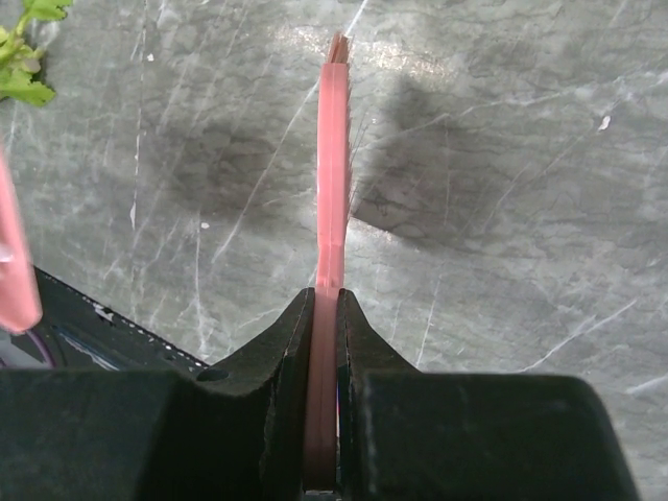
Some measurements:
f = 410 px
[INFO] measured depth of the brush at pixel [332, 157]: 140 mm
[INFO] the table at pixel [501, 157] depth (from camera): 241 mm
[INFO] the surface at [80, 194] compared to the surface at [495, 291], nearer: The surface at [495, 291]
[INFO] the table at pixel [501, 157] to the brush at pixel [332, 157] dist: 142 mm
